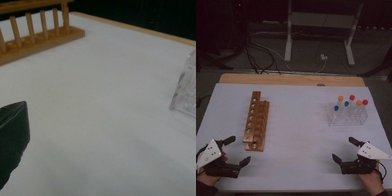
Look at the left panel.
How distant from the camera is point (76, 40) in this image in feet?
1.385

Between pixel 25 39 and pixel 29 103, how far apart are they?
0.666 ft

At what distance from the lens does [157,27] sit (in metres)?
1.651

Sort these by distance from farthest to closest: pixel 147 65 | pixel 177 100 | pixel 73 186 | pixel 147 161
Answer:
pixel 147 65, pixel 177 100, pixel 147 161, pixel 73 186

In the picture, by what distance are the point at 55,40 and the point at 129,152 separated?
0.977ft

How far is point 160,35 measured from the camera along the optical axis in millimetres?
514

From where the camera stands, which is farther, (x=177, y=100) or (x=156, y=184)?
(x=177, y=100)

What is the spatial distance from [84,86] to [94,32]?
252 millimetres

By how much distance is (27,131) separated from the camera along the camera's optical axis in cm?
8.1

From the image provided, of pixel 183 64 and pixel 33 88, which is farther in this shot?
pixel 183 64

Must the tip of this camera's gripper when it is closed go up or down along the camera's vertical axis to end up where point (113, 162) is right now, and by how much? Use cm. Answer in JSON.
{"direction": "down", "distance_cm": 5.6}

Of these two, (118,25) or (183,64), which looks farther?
(118,25)

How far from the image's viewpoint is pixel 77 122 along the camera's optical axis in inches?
8.38

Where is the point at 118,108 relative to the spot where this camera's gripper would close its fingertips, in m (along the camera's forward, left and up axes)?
(0.122, -0.018, -0.007)

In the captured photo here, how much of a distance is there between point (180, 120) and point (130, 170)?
97 millimetres

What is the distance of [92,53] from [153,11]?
1.512m

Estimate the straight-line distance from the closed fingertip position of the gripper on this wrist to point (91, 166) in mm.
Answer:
82

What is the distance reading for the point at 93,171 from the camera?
16.3cm

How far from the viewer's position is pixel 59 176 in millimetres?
159

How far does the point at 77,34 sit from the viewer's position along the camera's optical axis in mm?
421

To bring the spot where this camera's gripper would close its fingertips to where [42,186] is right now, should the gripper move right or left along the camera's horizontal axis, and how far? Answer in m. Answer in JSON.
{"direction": "left", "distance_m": 0.055}

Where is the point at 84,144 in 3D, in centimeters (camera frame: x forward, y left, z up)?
(18.7, 1.4, -4.9)

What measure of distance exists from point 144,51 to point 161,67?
6.8cm

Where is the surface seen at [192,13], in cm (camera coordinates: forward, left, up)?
(189.0, -100.9, 90.5)

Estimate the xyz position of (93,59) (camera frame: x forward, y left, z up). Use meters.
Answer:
(0.344, 0.009, 0.075)

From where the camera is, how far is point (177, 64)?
1.094ft

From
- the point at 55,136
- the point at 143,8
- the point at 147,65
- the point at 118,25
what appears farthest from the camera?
the point at 143,8
